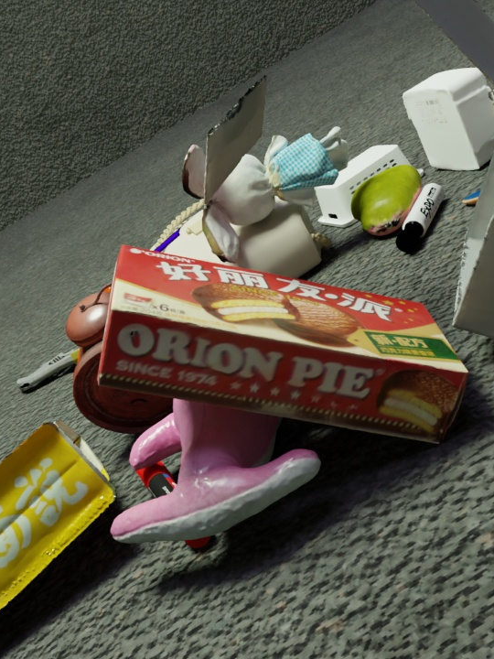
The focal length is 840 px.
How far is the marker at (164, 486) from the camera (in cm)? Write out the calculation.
Edges: (147, 466), (205, 548)
Real size across the line of sight ≈ 7.9 cm
Size in the image = √((205 − 147)² + (548 − 466)²) = 100 px
Depth = focal length × real size ÷ size in the image = 840 × 7.9 ÷ 100 = 66.4 cm
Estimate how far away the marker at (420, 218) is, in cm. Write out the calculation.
Edges: (436, 183), (403, 252)
Real size across the line of sight ≈ 8.0 cm
Size in the image = √((436 − 403)² + (252 − 183)²) = 76 px
Depth = focal length × real size ÷ size in the image = 840 × 8.0 ÷ 76 = 88.4 cm
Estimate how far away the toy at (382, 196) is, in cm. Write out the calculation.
Edges: (409, 164), (370, 235)
Real size across the line of sight ≈ 9.1 cm
Size in the image = √((409 − 370)² + (235 − 164)²) = 81 px
Depth = focal length × real size ÷ size in the image = 840 × 9.1 ÷ 81 = 94.4 cm
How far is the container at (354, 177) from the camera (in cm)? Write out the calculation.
Edges: (317, 220), (402, 150)
Real size across the line of sight ≈ 13.8 cm
Size in the image = √((402 − 317)² + (220 − 150)²) = 110 px
Depth = focal length × real size ÷ size in the image = 840 × 13.8 ÷ 110 = 105.4 cm
